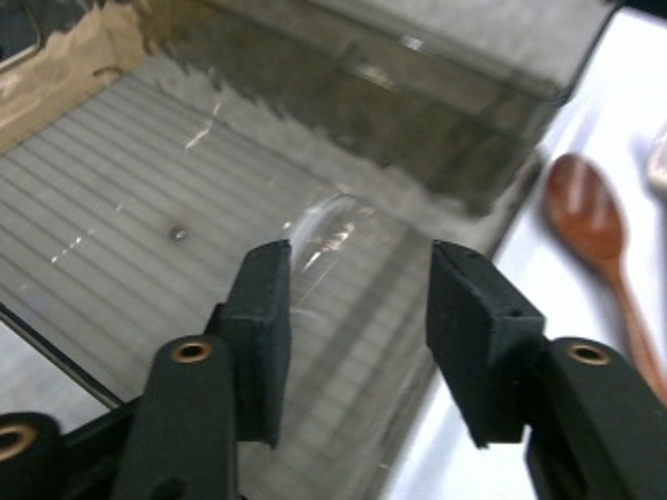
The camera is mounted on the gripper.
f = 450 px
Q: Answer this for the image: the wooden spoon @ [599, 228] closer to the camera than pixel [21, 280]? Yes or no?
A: No.
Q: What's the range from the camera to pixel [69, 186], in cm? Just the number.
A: 23.0
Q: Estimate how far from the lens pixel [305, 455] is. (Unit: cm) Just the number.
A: 17.3
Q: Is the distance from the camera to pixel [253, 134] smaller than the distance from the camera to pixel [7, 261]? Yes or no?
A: No.
